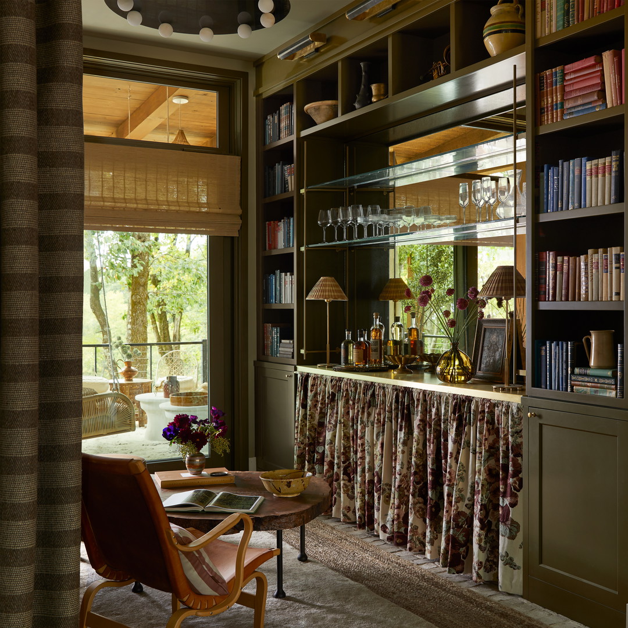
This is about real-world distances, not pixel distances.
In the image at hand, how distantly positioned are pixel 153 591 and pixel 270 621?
67cm

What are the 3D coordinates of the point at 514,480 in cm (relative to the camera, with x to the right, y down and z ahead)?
(89, 74, 294)

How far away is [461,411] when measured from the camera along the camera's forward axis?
10.6 ft

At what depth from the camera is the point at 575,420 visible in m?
2.68

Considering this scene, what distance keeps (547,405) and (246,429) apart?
285 cm

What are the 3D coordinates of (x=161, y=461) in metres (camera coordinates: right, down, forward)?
(-1.14, 1.11, 4.96)

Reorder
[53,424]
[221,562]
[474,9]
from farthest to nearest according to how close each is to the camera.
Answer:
[474,9] > [221,562] > [53,424]

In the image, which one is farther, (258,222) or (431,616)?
(258,222)

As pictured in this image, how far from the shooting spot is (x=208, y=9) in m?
2.97

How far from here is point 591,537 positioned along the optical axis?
2621 mm

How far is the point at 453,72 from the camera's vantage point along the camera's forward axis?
3.31 metres

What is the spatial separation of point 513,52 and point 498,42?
0.15 meters

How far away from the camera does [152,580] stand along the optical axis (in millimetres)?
2275

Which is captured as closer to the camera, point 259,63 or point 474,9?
point 474,9

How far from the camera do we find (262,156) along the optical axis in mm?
5109

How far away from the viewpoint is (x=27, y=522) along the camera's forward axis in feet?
2.37

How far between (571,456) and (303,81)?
124 inches

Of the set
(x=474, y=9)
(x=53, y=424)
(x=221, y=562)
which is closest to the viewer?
(x=53, y=424)

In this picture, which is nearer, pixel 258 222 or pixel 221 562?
pixel 221 562

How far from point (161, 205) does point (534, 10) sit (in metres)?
2.94

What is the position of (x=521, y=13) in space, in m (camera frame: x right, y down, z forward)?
(0.98, -1.42, 3.12)

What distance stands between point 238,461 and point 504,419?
2.69 m

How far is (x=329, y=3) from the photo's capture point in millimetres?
4039
